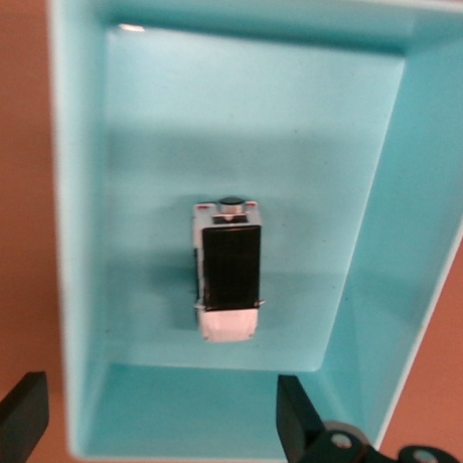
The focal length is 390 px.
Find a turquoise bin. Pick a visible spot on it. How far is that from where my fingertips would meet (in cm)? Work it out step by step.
Where the fingertips would meet: pixel (166, 385), depth ≈ 16.4 cm
Turquoise bin: pixel (84, 253), depth ≈ 26.6 cm
Forward = object depth - fingertip depth = 26.6 - 16.4 = 10.2 cm
Right of the fingertips ≈ -6.3 cm
Down from the fingertips ≈ -5.3 cm
Total distance = √(forward² + right² + down²) = √(10.2² + (-6.3)² + (-5.3)²) = 13.1 cm
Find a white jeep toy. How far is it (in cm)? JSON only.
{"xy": [228, 268], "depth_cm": 28.8}
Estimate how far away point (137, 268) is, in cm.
34.2
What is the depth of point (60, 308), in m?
0.354
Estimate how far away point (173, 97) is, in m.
0.291
